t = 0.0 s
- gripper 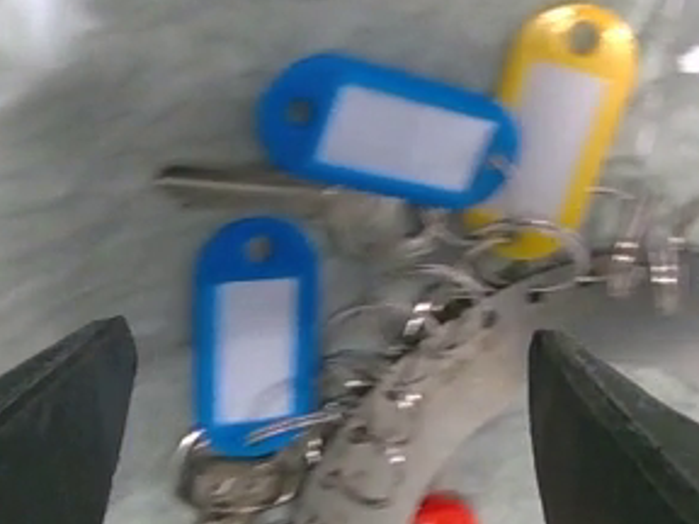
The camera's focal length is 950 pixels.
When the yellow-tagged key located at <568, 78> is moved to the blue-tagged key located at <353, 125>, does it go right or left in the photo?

left

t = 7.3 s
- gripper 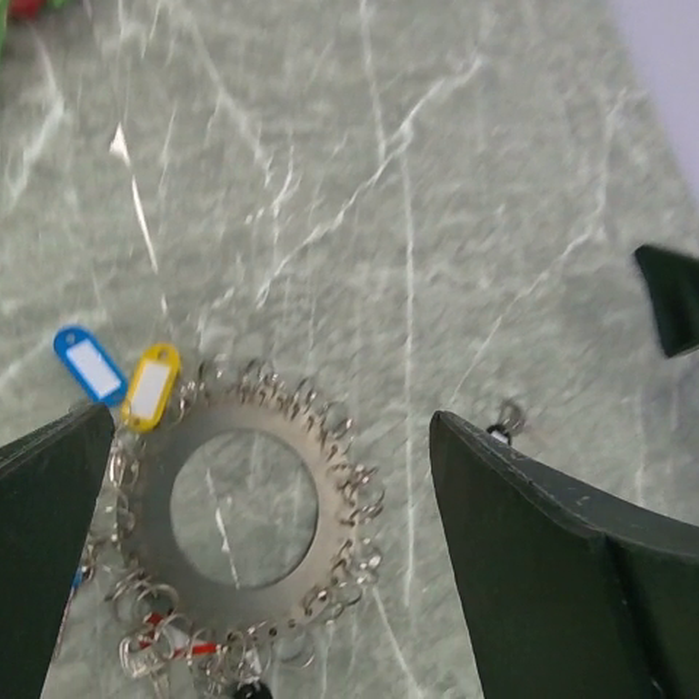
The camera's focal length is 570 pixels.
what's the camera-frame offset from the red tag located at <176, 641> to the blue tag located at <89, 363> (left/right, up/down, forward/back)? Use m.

left: 0.050 metres, up: 0.138 metres, forward: 0.020 metres

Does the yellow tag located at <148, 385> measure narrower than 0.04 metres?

yes

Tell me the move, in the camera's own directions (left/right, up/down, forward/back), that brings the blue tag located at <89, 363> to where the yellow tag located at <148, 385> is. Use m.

right: 0.030 metres, down: 0.012 metres, forward: 0.006 metres

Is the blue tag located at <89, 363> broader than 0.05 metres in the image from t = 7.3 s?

no

